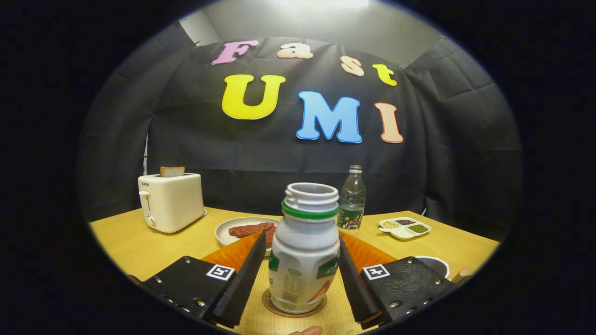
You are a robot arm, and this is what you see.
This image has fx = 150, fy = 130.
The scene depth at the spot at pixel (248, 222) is 36.2 cm.
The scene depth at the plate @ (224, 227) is 31.0 cm.
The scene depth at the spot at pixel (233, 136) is 62.2 cm.
